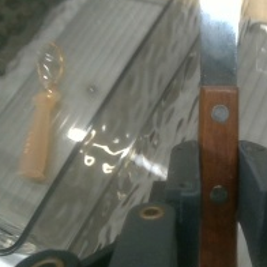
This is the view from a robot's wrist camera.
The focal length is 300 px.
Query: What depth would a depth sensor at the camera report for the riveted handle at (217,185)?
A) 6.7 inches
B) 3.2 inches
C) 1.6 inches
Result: B
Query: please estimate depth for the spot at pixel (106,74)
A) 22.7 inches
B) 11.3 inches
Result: B
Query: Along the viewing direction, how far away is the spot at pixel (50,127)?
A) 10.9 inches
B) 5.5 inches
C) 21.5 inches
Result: A
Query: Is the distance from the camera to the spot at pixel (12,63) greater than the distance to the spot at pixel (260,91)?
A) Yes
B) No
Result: A
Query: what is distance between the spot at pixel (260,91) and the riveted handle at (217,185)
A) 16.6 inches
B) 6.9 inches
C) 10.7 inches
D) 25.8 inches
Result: B
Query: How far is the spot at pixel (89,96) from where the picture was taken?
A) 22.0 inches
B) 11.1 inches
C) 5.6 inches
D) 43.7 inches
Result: B
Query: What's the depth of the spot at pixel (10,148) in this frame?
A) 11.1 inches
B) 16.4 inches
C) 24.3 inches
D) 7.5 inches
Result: A
